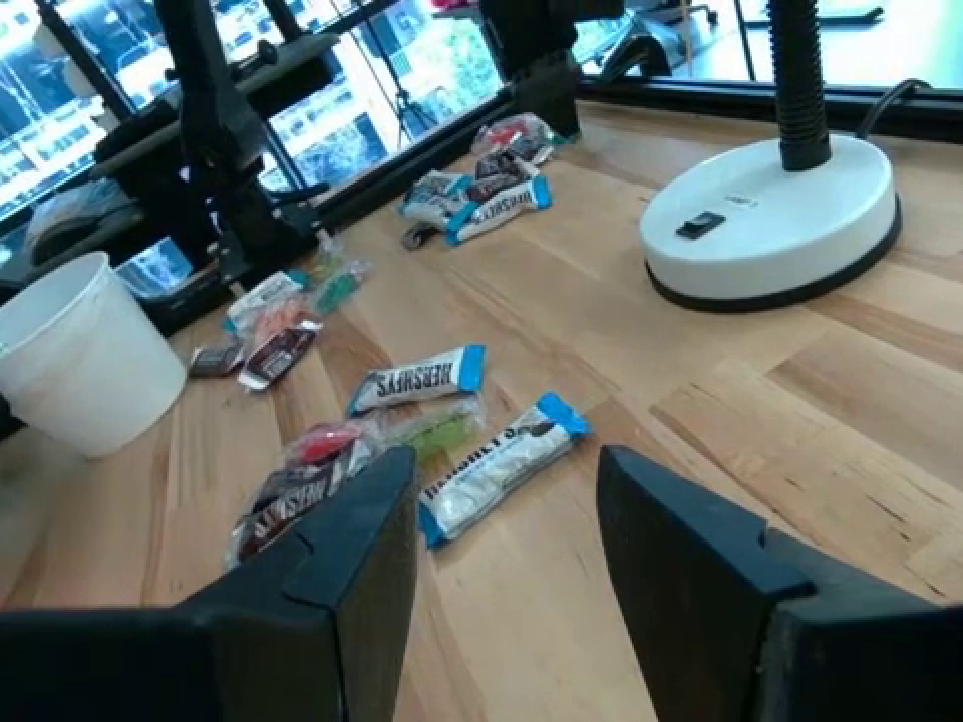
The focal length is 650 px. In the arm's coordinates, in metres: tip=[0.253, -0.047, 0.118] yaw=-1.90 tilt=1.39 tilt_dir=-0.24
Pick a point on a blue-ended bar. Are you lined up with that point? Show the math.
Blue-ended bar: at (492, 460)
Going straight down, the gripper lands: below the image
Gap right in the image ≈ -0.047 m
Gap up in the image ≈ 0.147 m
Image right, in the arm's axes = (cos(yaw), sin(yaw)) = (cos(-1.90), sin(-1.90)) = (-0.323, -0.946)
Image up, in the arm's axes = (-sin(yaw), cos(yaw)) = (0.946, -0.323)
Move = gap right × image right + gap up × image up = -0.047 × (-0.323, -0.946) + 0.147 × (0.946, -0.323) = (0.154, -0.003) m
New position = tip + move = (0.253, -0.047) + (0.154, -0.003) = (0.407, -0.050) m
Length of the move = √(0.154² + (-0.003)²) = 0.154 m
Lined up (within 0.02 m)? 0.154 ≥ 0.02, so no
